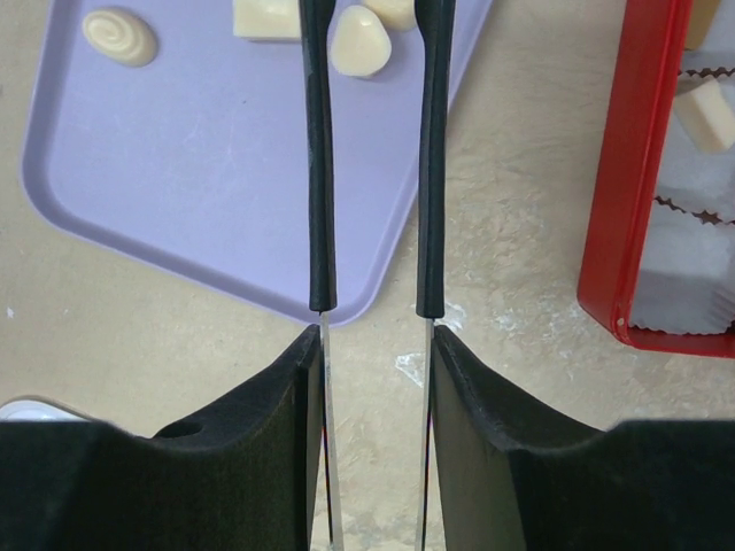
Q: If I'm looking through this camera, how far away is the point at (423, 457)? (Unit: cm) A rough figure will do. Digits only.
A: 32
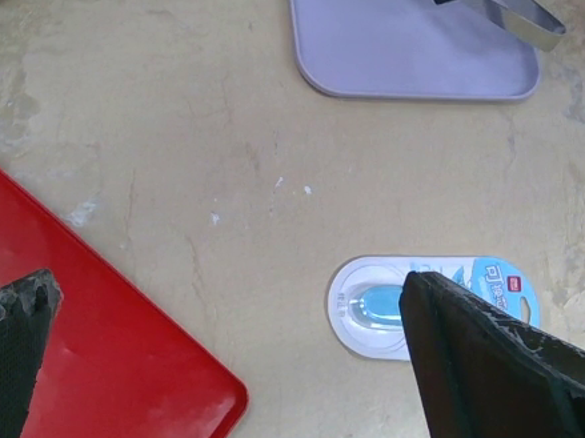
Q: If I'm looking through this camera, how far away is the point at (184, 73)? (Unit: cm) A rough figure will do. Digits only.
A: 41
